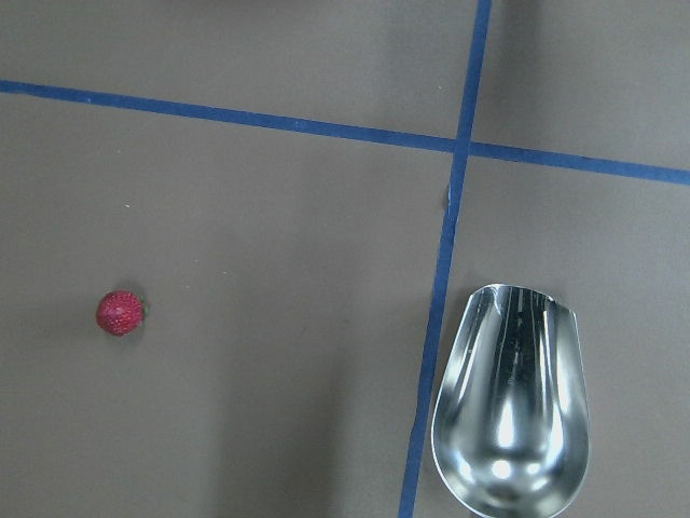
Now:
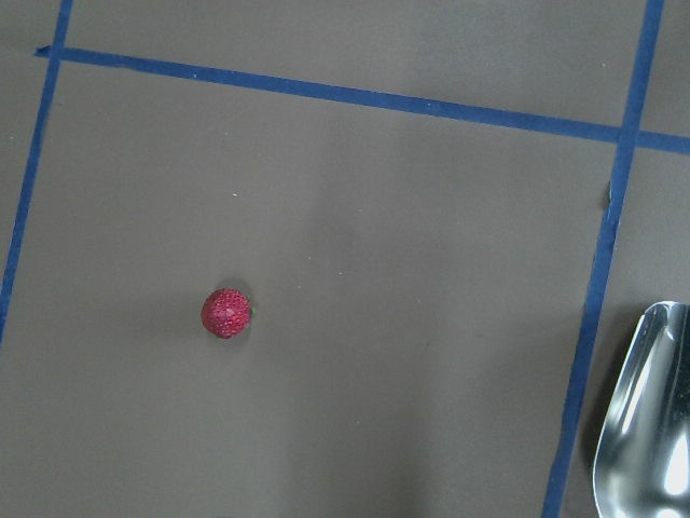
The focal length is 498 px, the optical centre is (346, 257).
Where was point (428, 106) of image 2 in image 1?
[296, 124]
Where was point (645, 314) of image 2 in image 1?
[473, 296]
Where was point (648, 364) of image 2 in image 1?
[479, 336]
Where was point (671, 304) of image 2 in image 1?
[497, 286]
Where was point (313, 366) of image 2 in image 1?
[202, 357]
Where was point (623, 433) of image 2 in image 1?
[461, 396]
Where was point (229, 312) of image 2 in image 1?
[119, 310]
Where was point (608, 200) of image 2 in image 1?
[448, 200]
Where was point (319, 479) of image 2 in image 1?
[210, 460]
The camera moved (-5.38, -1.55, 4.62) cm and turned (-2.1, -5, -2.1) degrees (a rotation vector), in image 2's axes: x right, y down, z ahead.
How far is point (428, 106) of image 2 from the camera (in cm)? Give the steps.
Same point in image 1: (296, 124)
Lens distortion: small
Without the rotation = (296, 124) rotated by (2.1, 5, 2.1) degrees = (345, 104)
Disparity in x = 345 - 428 = -83 px
Pixels from centre = 345 - 346 = -1 px
Depth = (focal length × move right - pixels from centre × move ahead) / disparity = (498 × (-5.38) - (-1) × 4.62) / (-83) = (-2679.24 - (-4.62)) / (-83) = -2674.62 / (-83) = 32.2 cm
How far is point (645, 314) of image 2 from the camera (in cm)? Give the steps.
Same point in image 1: (473, 296)
Lens distortion: small
Without the rotation = (473, 296) rotated by (2.1, 5, 2.1) degrees = (519, 284)
Disparity in x = 519 - 645 = -126 px
Pixels from centre = 519 - 346 = 173 px
Depth = (focal length × move right - pixels from centre × move ahead) / disparity = (498 × (-5.38) - 173 × 4.62) / (-126) = (-2679.24 - 799.26) / (-126) = -3478.5 / (-126) = 27.6 cm
